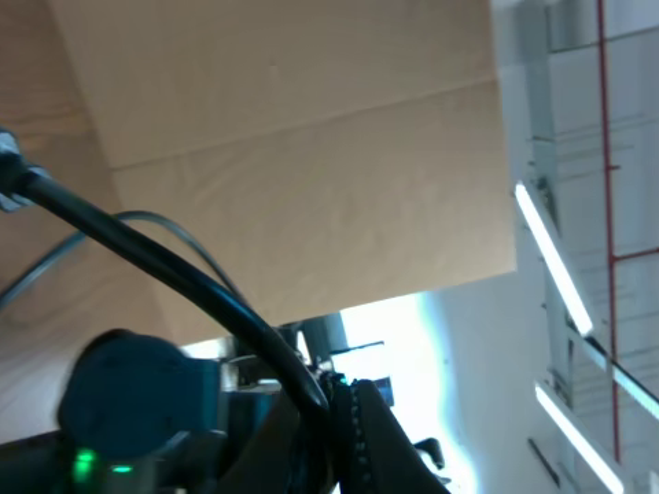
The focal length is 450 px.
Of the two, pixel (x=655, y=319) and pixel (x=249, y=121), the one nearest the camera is pixel (x=249, y=121).
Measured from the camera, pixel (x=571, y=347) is 342 centimeters away.
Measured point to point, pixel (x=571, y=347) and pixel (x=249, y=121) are 342 centimeters apart.
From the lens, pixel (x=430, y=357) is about 379 centimeters away.
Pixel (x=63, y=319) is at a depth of 64 centimeters.
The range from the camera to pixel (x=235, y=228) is 92 centimeters.
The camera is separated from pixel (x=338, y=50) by 82 centimeters.
